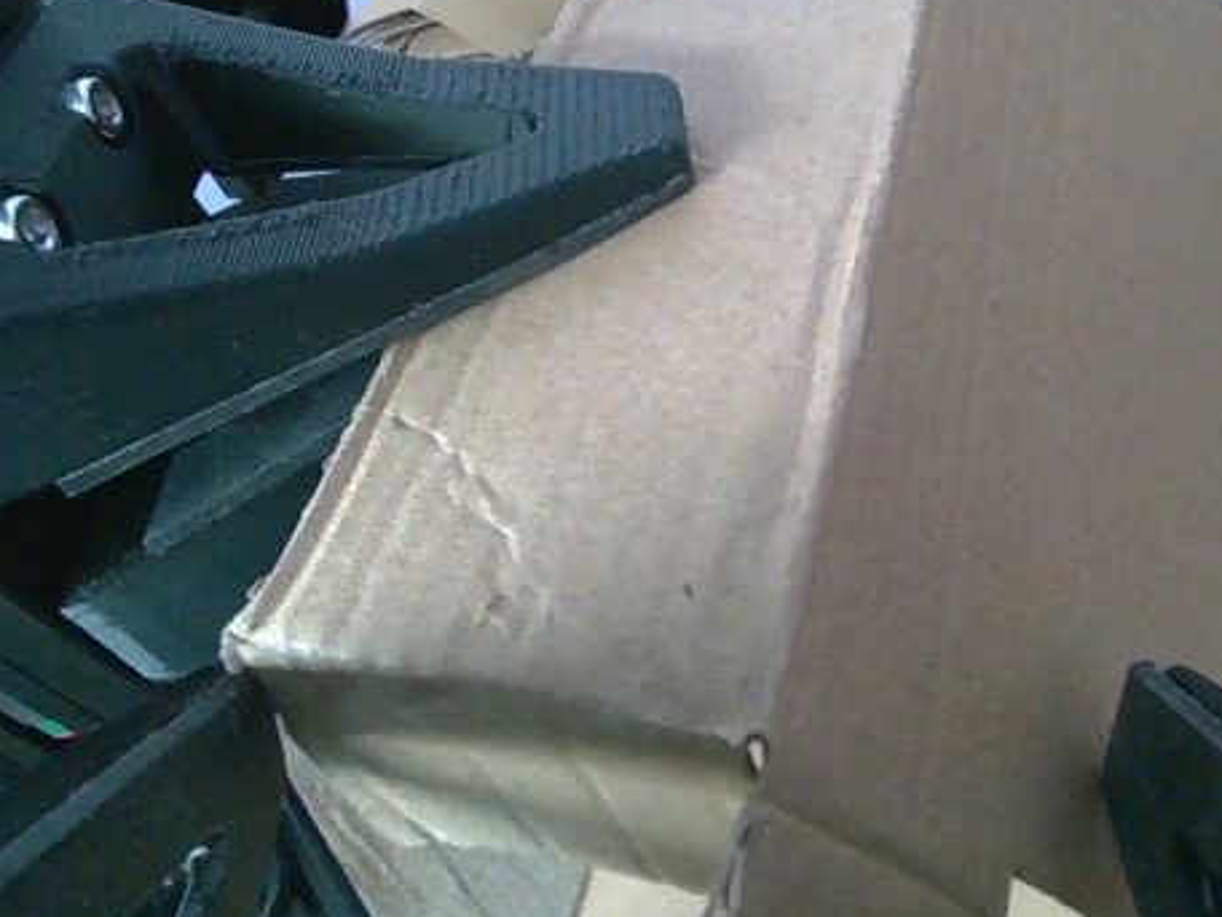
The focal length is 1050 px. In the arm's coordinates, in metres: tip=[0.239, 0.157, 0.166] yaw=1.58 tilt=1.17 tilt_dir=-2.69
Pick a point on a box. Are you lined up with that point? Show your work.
Box: pixel (740, 564)
Spot straight below the gripper: (695, 726)
Offset right in the image: about 0.020 m
Offset up in the image: about 0.007 m
Image right, in the arm's axes = (cos(yaw), sin(yaw)) = (cos(1.58), sin(1.58)) = (-0.009, 1.000)
Image up, in the arm's axes = (-sin(yaw), cos(yaw)) = (-1.000, -0.009)
Move = offset right * image right + offset up * image up = 0.020 * (-0.009, 1.000) + 0.007 * (-1.000, -0.009) = (-0.007, 0.020) m
New position = tip + move = (0.239, 0.157) + (-0.007, 0.020) = (0.232, 0.177) m
Length of the move = sqrt((-0.007)^2 + 0.020^2) = 0.021 m
Lined up (within 0.02 m)? 0.021 >= 0.02, so no
